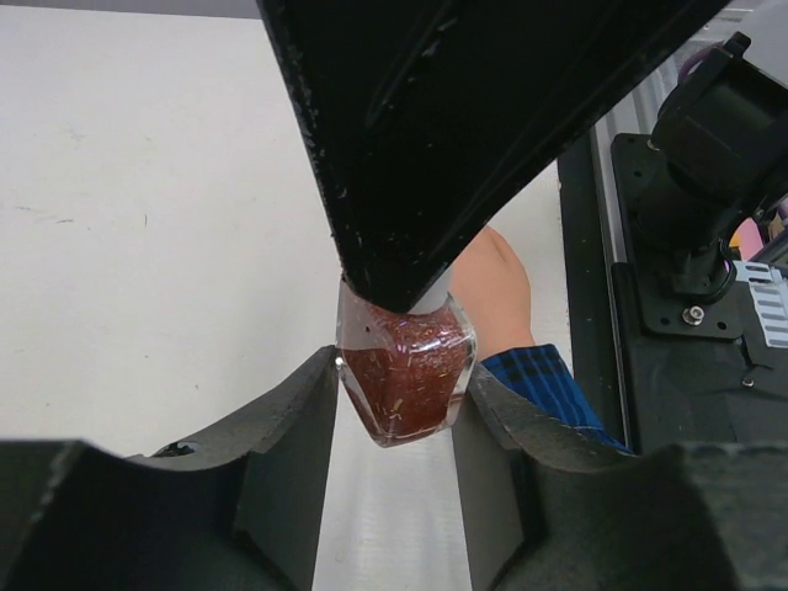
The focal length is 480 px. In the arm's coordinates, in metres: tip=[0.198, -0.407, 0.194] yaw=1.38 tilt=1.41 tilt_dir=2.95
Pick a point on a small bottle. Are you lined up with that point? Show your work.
Small bottle: pixel (406, 363)
Spot straight below the gripper: (391, 358)
Gap right in the picture ≈ 0.004 m
Gap up in the picture ≈ -0.022 m
Picture right, in the arm's axes = (cos(yaw), sin(yaw)) = (cos(1.38), sin(1.38)) = (0.190, 0.982)
Picture up, in the arm's axes = (-sin(yaw), cos(yaw)) = (-0.982, 0.190)
Move = gap right · picture right + gap up · picture up = 0.004 · (0.190, 0.982) + (-0.022) · (-0.982, 0.190) = (0.022, 0.000) m
Target = tip + move = (0.198, -0.407) + (0.022, 0.000) = (0.220, -0.407) m
Distance to move = √(0.022² + 0.000²) = 0.022 m
Lined up (within 0.02 m)? 0.022 ≥ 0.02, so no
